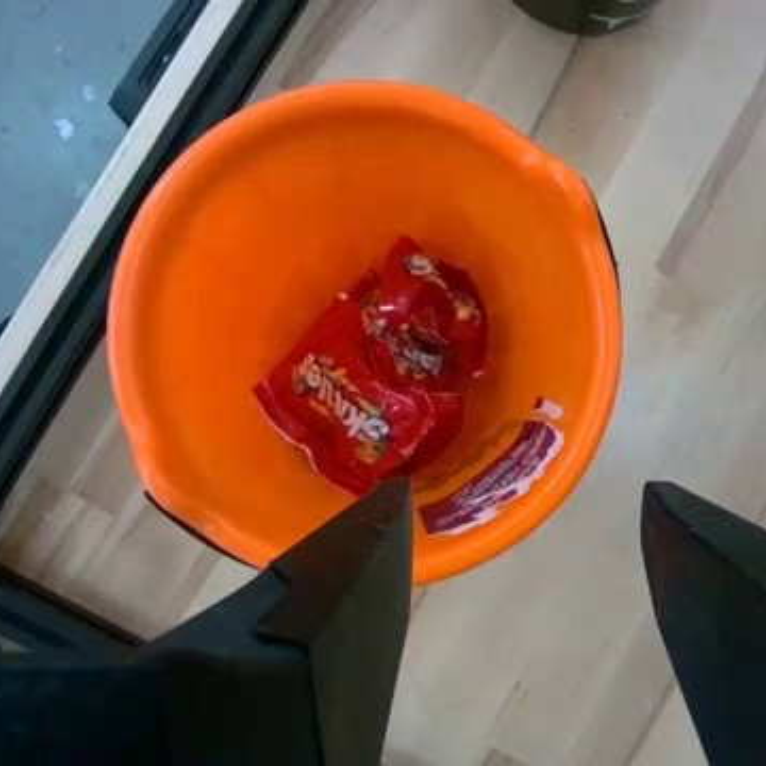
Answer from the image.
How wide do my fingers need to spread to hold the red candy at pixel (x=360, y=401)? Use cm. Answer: 11 cm
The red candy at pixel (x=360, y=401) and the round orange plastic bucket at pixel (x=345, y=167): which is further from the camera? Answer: the red candy
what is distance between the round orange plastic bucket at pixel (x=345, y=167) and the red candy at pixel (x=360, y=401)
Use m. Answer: 0.10 m
